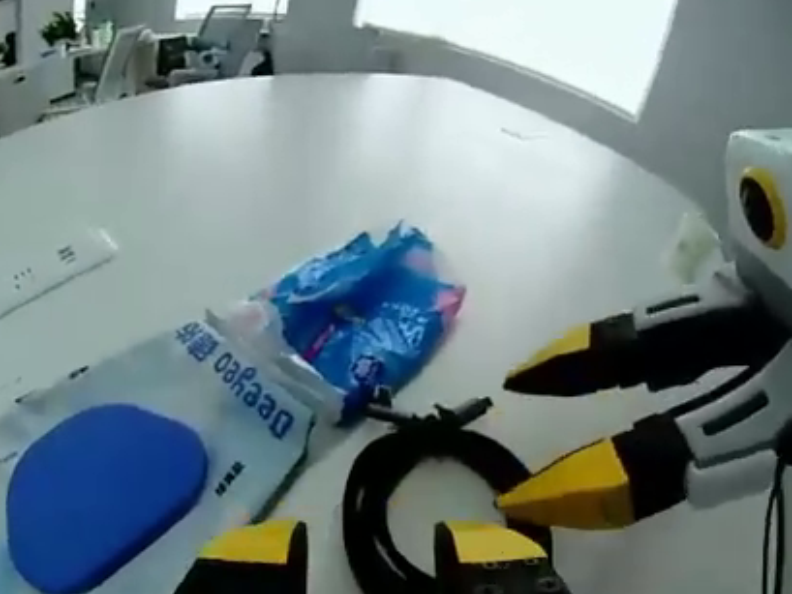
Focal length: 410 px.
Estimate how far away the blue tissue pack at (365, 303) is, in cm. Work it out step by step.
Real span: about 8.4 cm
Endpoints: (329, 251), (416, 375)
Span in pixels = sqrt((416 - 329)^2 + (375 - 251)^2) = 151 px
Depth = focal length * real span / span in pixels = 410 * 8.4 / 151 = 22.8 cm
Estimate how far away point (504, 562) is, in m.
0.076
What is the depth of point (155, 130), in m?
0.440
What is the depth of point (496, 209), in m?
0.393
